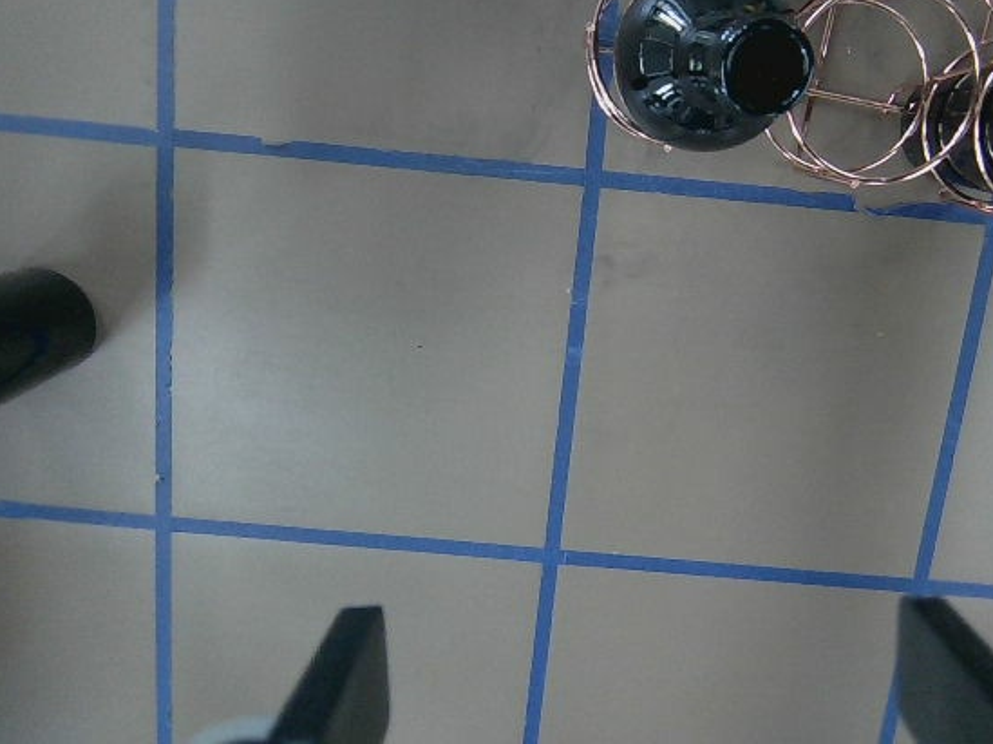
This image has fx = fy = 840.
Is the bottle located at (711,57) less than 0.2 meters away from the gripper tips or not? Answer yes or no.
yes
